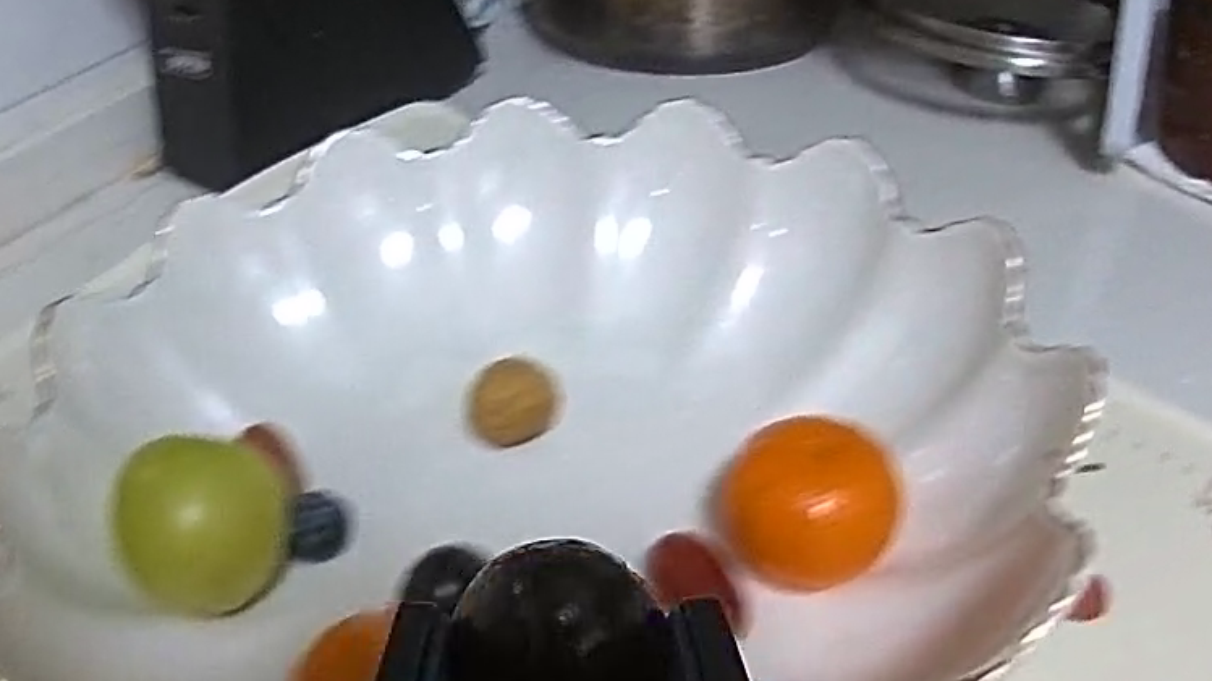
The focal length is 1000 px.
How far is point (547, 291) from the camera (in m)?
0.348
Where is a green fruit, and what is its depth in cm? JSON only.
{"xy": [198, 521], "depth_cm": 23.8}
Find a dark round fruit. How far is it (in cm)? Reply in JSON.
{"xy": [562, 642], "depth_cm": 11.3}
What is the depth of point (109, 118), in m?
0.494
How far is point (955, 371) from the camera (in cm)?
26.6
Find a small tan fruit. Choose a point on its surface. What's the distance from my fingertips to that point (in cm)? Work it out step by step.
Where the fingertips would meet: at (563, 641), depth ≈ 12.9 cm
Small tan fruit: at (513, 400), depth ≈ 29.4 cm
Forward = object depth - fingertip depth = 29.4 - 12.9 = 16.5 cm
Right of the fingertips ≈ -1.3 cm
Down from the fingertips ≈ -2.7 cm
Total distance = √(forward² + right² + down²) = √(16.5² + (-1.3)² + (-2.7)²) = 16.8 cm
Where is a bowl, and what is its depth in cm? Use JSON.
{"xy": [542, 227], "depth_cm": 34.9}
